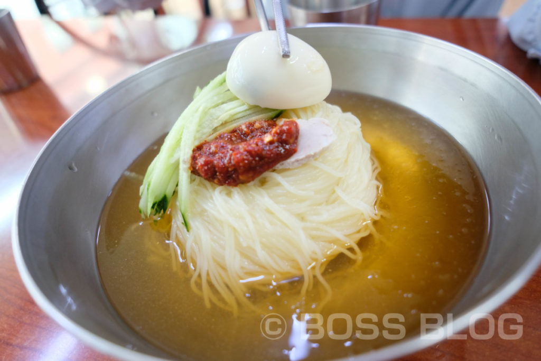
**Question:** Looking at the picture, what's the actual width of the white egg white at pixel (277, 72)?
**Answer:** 37 mm

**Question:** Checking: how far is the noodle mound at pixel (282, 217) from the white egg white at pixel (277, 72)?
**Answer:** 70 mm

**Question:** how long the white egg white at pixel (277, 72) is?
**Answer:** 52 mm

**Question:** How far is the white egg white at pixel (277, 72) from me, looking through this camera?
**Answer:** 203 mm

